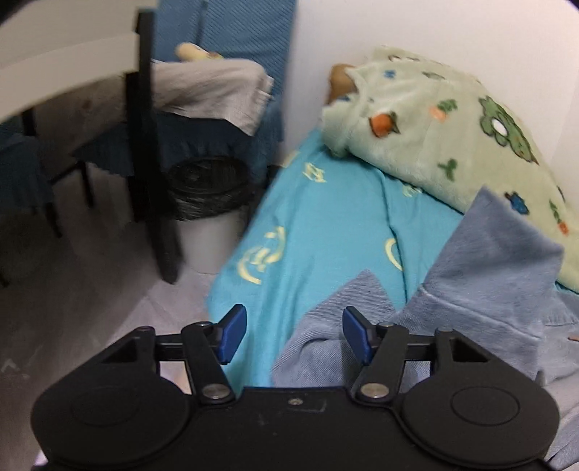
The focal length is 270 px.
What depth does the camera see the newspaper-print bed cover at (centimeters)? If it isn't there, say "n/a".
n/a
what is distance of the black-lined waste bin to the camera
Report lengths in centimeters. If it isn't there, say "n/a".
57
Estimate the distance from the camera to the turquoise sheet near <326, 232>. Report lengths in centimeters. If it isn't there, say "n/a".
31
